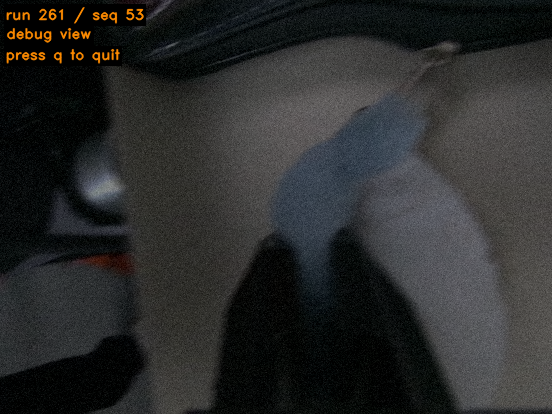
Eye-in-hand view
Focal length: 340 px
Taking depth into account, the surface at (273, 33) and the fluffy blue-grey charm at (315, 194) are 0.080 metres apart.
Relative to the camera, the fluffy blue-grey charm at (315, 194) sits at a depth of 0.083 metres.
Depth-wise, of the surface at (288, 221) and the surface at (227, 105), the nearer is the surface at (288, 221).
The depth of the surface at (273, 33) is 0.130 metres.
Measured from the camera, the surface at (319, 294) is 0.077 metres away.
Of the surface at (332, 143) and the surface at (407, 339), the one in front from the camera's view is the surface at (407, 339).
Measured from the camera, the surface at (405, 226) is 0.090 metres away.
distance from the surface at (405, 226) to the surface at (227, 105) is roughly 0.095 metres
